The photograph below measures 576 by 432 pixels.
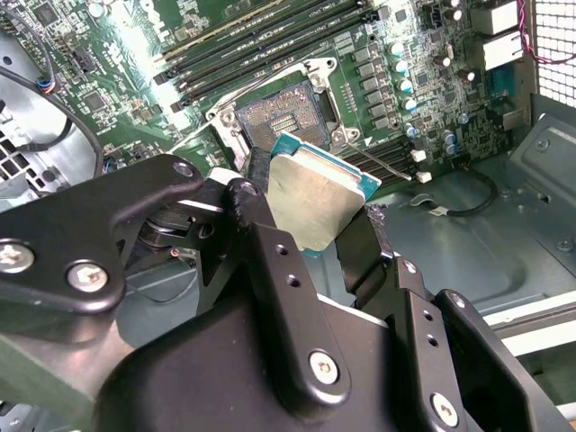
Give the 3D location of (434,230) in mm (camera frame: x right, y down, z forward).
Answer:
(106, 12, 256)

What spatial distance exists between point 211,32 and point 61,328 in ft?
0.754

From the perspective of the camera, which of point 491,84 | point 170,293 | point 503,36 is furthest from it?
point 170,293

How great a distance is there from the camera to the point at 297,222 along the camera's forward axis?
155 millimetres

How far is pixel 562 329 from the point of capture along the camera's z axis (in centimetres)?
17.6

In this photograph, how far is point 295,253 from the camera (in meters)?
0.089

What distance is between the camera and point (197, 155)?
0.933 ft

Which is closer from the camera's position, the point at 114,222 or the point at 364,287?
the point at 114,222

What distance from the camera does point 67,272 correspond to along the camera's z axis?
5.7 cm

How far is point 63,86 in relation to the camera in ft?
0.834

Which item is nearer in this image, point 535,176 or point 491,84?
point 535,176

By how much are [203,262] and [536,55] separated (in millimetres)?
235

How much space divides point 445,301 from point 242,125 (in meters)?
0.202

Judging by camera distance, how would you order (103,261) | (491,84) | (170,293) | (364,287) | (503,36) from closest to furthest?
(103,261) → (364,287) → (503,36) → (491,84) → (170,293)

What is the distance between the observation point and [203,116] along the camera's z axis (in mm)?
268

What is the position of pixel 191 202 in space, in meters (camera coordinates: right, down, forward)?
(-0.028, -0.003, 0.103)

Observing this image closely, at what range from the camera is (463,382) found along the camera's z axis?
9.5 cm

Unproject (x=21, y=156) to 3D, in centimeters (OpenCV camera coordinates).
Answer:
(-21.4, -4.7, 28.4)

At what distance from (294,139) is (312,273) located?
150 mm

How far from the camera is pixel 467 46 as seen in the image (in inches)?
9.57

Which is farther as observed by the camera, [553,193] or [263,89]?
[263,89]

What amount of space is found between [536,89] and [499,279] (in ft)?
0.417

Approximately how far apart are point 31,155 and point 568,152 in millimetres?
379
